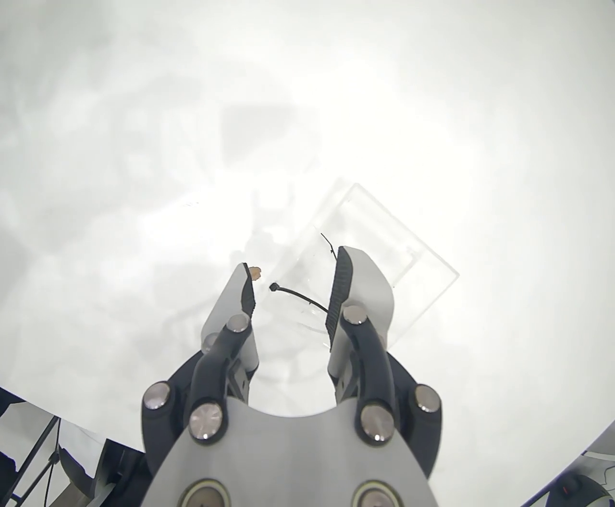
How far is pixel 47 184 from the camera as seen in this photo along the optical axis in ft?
0.518

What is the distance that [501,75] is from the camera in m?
0.169

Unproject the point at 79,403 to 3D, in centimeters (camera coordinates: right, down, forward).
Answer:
(-20.1, 13.9, 20.3)

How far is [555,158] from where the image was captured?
0.610ft

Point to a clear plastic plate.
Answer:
(403,259)

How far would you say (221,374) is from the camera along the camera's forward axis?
2.65 inches

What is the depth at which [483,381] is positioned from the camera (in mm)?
232

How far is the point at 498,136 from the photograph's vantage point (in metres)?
0.180

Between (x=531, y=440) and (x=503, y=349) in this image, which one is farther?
(x=531, y=440)

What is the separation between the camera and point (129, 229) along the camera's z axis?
17.3cm

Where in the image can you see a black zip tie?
[298, 295]

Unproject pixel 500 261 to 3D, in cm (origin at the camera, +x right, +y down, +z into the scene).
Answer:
(17.9, 1.0, 20.4)

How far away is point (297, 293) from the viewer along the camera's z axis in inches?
7.82

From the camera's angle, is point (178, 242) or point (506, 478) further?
point (506, 478)

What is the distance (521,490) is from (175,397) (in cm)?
49.6

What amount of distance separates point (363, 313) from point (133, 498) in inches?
32.93

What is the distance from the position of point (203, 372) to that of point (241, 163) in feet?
0.474

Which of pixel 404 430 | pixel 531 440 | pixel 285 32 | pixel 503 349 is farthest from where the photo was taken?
pixel 531 440

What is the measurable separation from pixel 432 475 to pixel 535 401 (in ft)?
0.476
